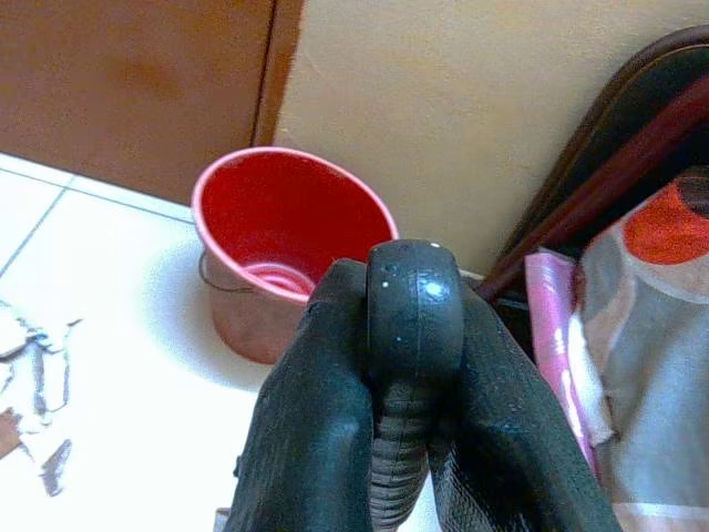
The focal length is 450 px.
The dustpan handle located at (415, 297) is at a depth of 0.063 meters.
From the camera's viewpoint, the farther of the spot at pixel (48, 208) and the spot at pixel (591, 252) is the spot at pixel (48, 208).
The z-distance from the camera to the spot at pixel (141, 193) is 0.952 meters.
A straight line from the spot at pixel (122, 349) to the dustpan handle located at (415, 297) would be 0.831 meters long.
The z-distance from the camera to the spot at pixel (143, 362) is 0.770 meters.
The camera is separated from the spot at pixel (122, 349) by 0.771 meters.
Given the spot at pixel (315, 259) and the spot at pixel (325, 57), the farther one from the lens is the spot at pixel (315, 259).
